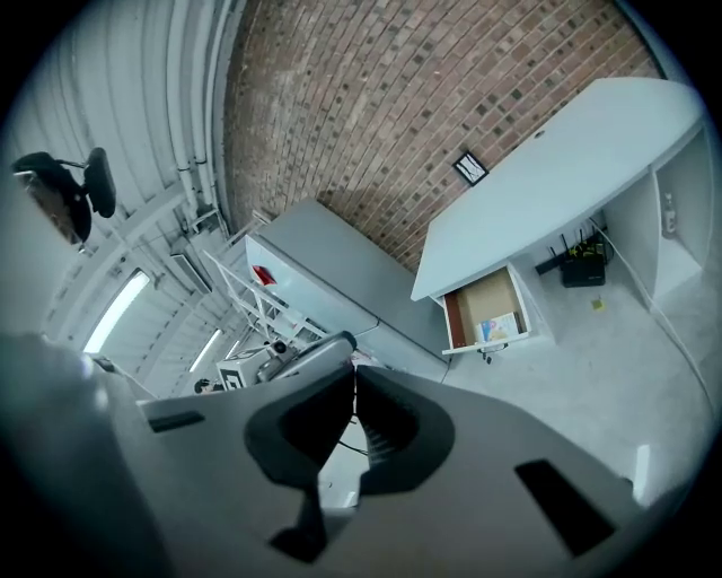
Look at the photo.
Question: which is deeper the spot at pixel (239, 370) or the spot at pixel (308, 312)
a. the spot at pixel (308, 312)
b. the spot at pixel (239, 370)
Answer: a. the spot at pixel (308, 312)

Question: For this image, is the camera closer to the spot at pixel (219, 339) or not, when compared with the spot at pixel (454, 343)?
a. Yes
b. No
Answer: b. No

Question: Checking: how far is the spot at pixel (393, 187) from my camera right now?
a. 36.6 inches
b. 176.1 inches
c. 80.3 inches
d. 16.7 inches
Answer: a. 36.6 inches

Question: How far off is the spot at pixel (403, 339) from whoever took this picture?
a. 62.0 inches
b. 39.5 inches
Answer: b. 39.5 inches

Question: What's the z-distance of the spot at pixel (234, 210) from the camera?
a. 104.7 inches
b. 68.1 inches
Answer: b. 68.1 inches

Question: Let me check the distance from the spot at pixel (454, 343) to the spot at pixel (234, 210).
a. 97.8 inches
b. 52.0 inches
Answer: a. 97.8 inches

Question: What's the 3D distance the spot at pixel (219, 339) to the spot at pixel (239, 370)?
a. 636.5 inches
b. 1070.8 inches
c. 378.3 inches
d. 224.9 inches
Answer: d. 224.9 inches

